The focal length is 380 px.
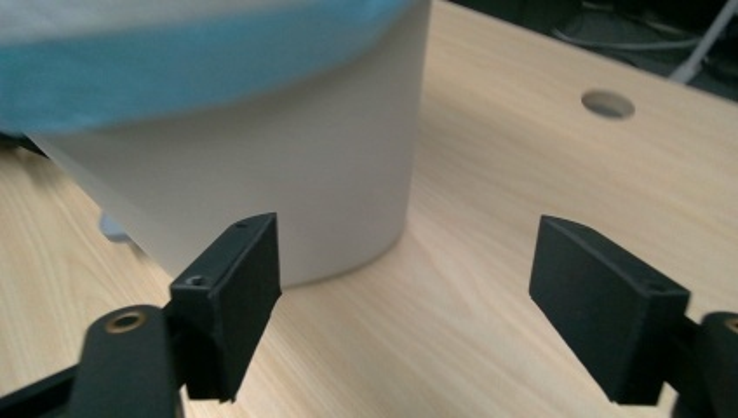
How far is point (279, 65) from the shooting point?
11.8cm

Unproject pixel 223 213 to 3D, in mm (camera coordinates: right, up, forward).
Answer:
(-70, -2, 183)

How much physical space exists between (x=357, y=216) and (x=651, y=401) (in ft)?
0.531

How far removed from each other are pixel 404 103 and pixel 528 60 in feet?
1.044

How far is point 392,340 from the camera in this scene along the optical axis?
0.229m

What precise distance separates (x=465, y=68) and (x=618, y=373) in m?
0.395

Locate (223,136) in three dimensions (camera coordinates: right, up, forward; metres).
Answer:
(-0.057, 0.028, 0.150)

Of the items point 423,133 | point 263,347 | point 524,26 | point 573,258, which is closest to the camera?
point 573,258

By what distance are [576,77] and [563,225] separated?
384 millimetres

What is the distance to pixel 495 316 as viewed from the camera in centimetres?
23.7

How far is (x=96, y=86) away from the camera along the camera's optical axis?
11.4 centimetres

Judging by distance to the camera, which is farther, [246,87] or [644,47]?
[644,47]

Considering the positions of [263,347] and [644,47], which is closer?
[263,347]

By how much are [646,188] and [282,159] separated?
0.292 metres

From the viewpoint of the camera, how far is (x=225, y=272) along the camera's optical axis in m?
0.070

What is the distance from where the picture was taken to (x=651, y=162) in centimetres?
31.8

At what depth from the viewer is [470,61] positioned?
42.5 cm

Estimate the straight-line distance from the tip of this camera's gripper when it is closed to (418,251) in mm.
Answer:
159

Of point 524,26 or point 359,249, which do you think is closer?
point 359,249

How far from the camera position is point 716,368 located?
5.7 centimetres

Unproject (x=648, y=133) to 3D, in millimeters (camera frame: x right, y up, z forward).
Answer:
(256, 69, 343)

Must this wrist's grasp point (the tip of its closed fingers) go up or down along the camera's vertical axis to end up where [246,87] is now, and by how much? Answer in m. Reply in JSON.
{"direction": "up", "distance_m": 0.045}

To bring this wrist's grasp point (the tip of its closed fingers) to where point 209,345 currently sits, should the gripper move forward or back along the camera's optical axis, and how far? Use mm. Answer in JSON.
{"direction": "back", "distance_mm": 45}

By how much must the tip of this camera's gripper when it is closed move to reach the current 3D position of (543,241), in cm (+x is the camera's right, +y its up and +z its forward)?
(3.6, -0.2, -1.6)

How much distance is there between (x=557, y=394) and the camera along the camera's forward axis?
208 millimetres

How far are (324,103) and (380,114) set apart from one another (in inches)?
1.16

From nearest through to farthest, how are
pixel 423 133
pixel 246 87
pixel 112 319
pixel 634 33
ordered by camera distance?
pixel 112 319 → pixel 246 87 → pixel 423 133 → pixel 634 33
